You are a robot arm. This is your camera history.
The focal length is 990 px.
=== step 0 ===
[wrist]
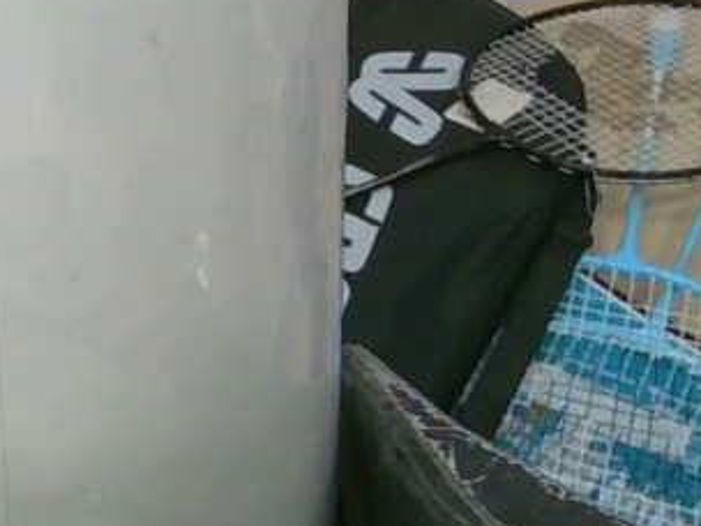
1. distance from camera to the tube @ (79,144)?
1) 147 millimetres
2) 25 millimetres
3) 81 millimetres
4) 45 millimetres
3
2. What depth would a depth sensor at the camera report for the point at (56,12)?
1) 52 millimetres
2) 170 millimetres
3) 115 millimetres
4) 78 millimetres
4
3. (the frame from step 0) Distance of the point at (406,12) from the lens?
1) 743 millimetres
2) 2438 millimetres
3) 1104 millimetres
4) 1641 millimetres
1
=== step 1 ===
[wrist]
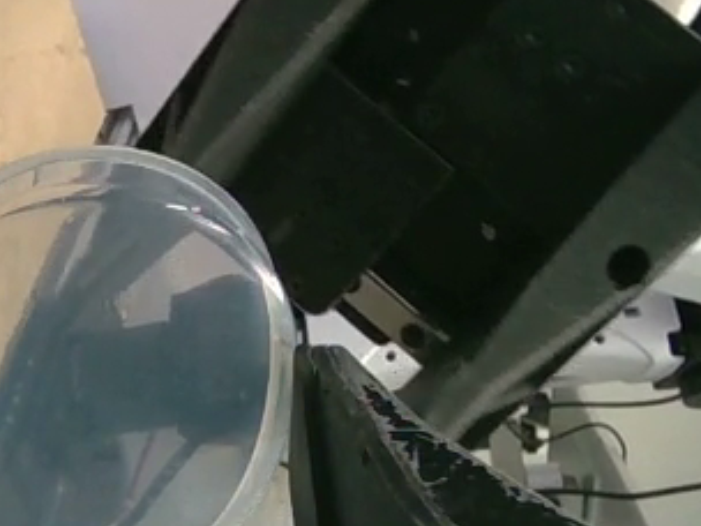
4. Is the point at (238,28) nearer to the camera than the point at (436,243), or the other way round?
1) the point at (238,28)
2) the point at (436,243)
1
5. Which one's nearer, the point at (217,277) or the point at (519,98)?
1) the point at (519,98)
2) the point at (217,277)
2
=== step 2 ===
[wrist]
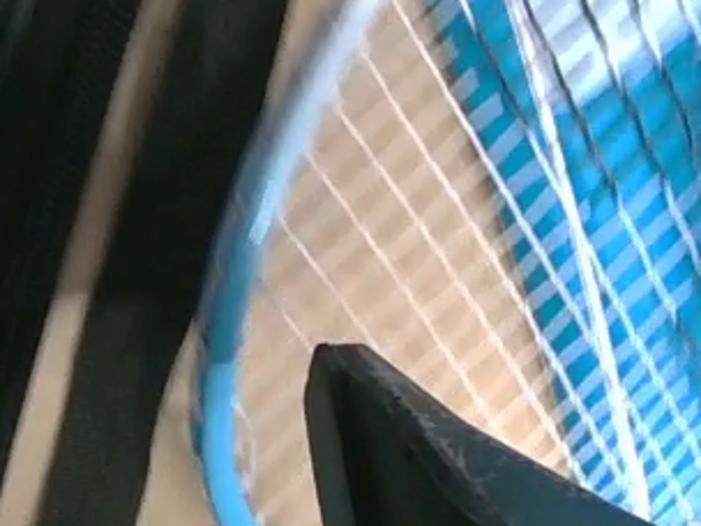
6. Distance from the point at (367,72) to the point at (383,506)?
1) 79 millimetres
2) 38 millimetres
1
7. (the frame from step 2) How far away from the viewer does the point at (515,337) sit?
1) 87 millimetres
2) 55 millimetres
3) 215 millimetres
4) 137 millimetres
3
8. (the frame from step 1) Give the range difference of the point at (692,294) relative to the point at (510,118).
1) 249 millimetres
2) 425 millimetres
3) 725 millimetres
1
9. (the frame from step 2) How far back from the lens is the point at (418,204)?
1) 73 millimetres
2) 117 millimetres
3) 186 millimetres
3
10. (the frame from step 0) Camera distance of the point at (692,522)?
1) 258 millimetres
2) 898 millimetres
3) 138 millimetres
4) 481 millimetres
4
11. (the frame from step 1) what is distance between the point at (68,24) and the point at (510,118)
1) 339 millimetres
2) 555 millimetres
2
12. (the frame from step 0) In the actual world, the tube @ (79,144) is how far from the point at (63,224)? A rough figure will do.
7 millimetres
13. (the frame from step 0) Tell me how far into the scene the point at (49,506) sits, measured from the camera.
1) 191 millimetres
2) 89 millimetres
2
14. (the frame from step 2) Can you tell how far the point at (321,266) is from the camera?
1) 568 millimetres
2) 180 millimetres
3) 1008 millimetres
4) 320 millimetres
2
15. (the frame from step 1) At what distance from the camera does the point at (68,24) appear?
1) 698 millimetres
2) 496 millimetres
1
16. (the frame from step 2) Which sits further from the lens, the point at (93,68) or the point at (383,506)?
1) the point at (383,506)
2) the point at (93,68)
2
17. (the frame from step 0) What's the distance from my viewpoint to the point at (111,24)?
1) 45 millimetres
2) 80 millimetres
2
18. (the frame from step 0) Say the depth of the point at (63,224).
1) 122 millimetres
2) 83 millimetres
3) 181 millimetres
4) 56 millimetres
2
